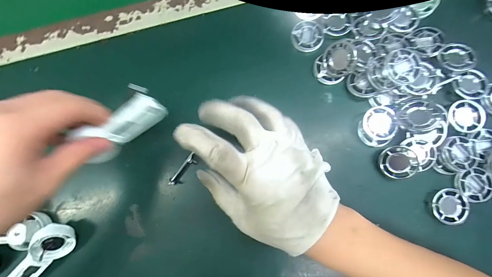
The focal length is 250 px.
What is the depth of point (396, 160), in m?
0.271
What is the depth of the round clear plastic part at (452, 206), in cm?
27.5
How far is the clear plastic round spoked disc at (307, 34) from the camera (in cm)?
30.6
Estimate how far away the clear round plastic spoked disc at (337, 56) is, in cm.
28.7
